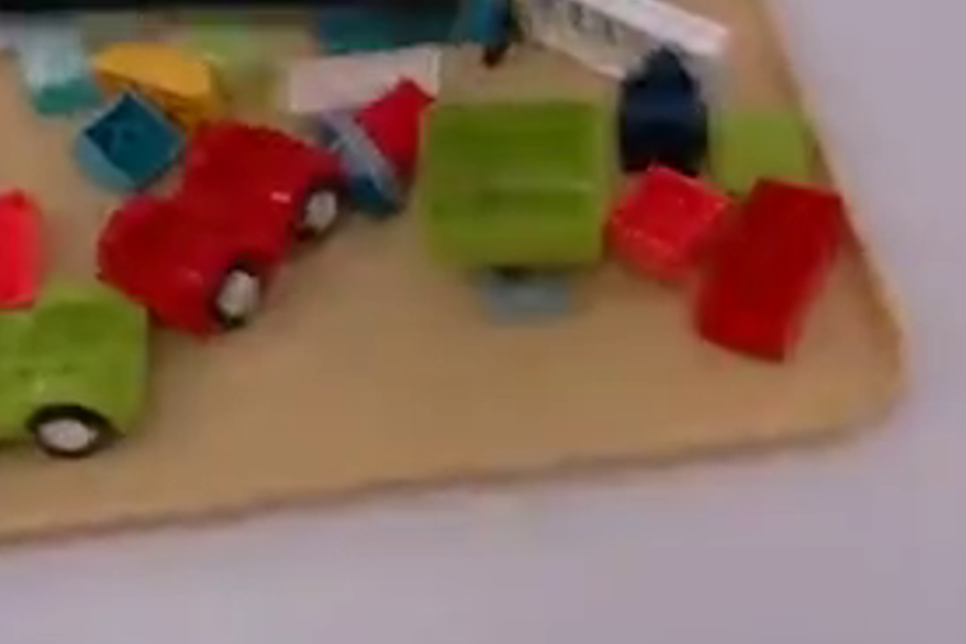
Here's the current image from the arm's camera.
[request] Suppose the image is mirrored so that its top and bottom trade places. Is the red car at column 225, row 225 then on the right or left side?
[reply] Left
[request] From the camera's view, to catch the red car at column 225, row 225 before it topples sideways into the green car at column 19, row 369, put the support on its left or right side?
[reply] Left
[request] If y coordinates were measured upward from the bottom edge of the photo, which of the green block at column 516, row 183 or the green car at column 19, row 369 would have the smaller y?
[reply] The green car
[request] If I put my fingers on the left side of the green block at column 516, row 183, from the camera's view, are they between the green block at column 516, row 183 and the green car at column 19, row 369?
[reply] Yes
